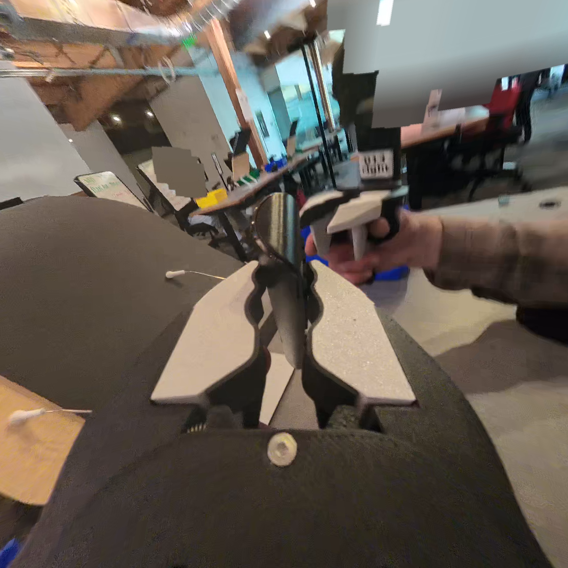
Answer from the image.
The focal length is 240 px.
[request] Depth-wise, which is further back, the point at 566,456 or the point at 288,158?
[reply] My answer is the point at 288,158.
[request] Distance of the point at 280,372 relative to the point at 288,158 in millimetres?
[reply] Estimated: 3719 mm.
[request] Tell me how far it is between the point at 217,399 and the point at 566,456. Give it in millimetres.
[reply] 347 mm
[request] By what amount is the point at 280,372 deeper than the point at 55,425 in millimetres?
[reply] Just about 211 mm.
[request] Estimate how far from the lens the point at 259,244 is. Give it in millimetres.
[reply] About 94 mm.
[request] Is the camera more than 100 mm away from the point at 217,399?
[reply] no
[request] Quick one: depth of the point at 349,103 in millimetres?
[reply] Looks like 1820 mm.
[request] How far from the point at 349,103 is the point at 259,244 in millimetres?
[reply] Roughly 2257 mm.
